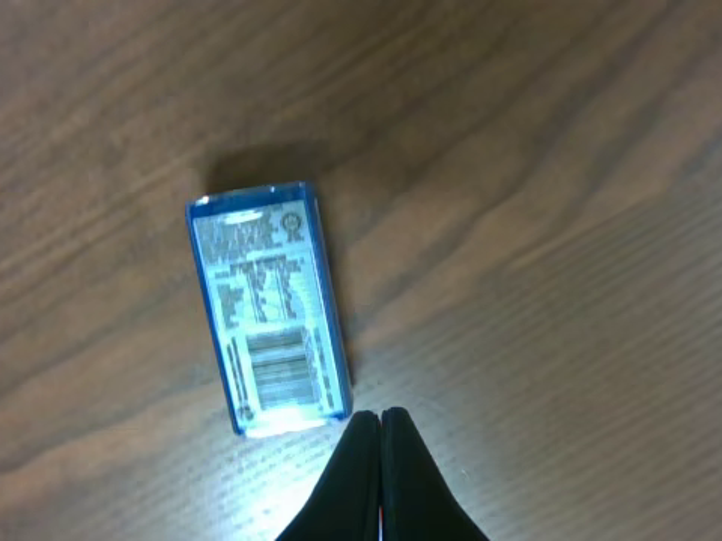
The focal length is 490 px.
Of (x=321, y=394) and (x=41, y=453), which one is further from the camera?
(x=41, y=453)

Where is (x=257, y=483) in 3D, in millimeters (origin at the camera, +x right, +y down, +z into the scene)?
(-38, 79, 182)

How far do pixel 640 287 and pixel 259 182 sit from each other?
0.455 ft

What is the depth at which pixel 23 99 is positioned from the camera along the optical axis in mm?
169

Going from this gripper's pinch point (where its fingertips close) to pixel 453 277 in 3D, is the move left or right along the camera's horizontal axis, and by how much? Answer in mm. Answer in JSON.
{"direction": "right", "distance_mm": 30}

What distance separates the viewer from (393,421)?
0.288 feet

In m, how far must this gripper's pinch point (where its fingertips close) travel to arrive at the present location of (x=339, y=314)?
0.082

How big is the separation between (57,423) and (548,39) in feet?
0.725

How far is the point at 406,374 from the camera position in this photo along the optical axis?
17.5 cm

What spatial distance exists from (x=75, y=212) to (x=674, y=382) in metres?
0.222

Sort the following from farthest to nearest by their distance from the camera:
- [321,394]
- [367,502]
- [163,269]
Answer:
[163,269], [321,394], [367,502]

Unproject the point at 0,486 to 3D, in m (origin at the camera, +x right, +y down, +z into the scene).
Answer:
(-0.135, 0.081, 0.185)

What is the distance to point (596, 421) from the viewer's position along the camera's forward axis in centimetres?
17.5

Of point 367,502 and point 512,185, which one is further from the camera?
point 512,185

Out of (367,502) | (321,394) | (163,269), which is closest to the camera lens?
(367,502)

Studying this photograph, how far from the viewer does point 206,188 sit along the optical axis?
170mm

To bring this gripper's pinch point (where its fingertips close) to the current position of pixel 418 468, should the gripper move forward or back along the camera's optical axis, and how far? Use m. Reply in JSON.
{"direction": "back", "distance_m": 0.023}

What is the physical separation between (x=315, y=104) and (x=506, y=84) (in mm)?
65

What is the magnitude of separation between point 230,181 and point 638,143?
141 millimetres

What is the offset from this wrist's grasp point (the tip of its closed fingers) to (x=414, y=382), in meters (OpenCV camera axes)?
(0.017, 0.006, 0.081)

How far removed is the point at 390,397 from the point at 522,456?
0.054 metres

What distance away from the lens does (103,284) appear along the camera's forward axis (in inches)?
6.90

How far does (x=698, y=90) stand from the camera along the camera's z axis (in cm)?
16.1

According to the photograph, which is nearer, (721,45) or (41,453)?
(721,45)

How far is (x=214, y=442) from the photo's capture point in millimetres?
181

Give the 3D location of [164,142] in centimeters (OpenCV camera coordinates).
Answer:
(-6.7, -4.4, 16.9)

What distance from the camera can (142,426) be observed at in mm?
181
